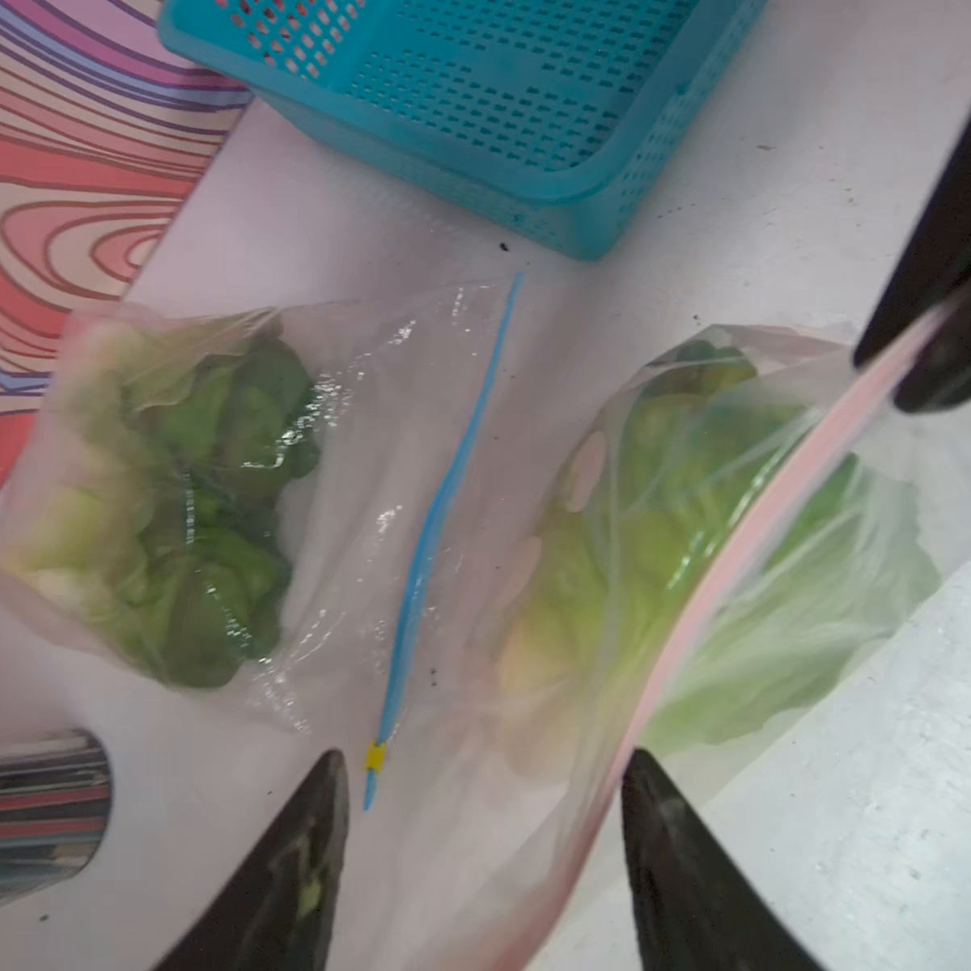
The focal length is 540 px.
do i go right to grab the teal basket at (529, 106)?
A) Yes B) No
A) Yes
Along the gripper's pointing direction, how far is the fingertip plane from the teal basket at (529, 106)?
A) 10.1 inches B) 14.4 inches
B) 14.4 inches
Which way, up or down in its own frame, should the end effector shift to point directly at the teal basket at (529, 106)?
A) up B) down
A) up
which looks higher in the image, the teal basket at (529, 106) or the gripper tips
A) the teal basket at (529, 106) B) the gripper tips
A) the teal basket at (529, 106)
